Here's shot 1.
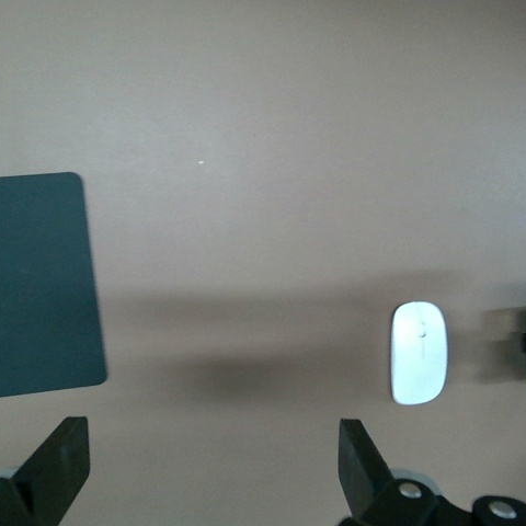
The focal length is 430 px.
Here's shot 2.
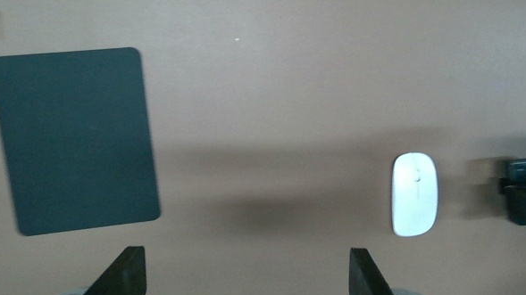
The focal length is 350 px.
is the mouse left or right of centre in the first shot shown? right
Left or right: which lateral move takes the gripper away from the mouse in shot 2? left
